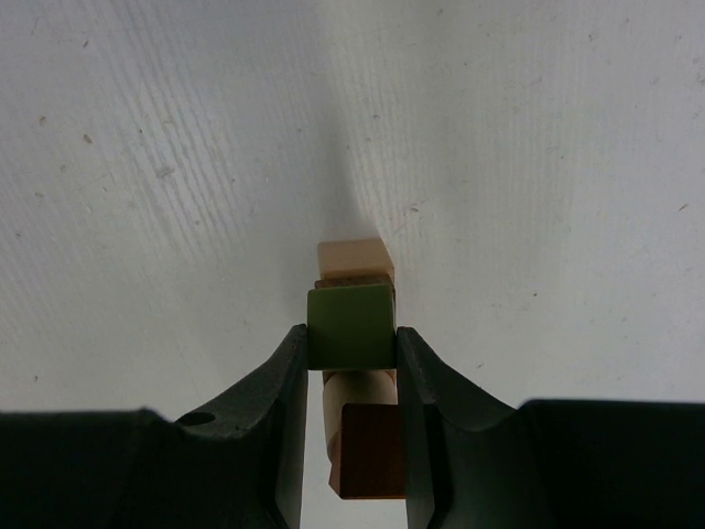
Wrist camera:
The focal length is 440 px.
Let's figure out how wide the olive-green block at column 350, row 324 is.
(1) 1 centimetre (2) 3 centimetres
(2) 3 centimetres
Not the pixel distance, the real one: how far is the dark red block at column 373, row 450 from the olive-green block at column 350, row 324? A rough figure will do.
4 centimetres
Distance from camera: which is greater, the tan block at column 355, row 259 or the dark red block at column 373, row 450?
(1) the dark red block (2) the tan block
(2) the tan block
